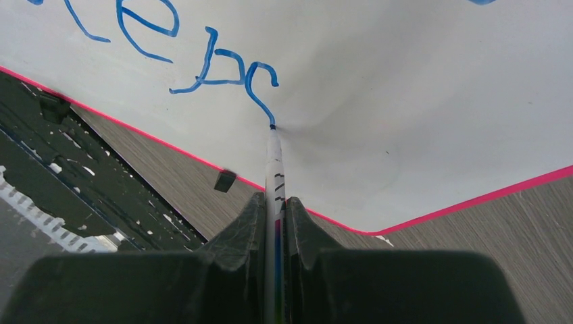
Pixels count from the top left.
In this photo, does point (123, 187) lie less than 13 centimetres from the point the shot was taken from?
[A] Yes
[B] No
B
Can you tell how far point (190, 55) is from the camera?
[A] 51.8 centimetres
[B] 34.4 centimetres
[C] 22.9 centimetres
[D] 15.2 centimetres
D
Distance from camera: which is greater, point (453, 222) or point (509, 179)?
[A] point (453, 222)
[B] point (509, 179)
A
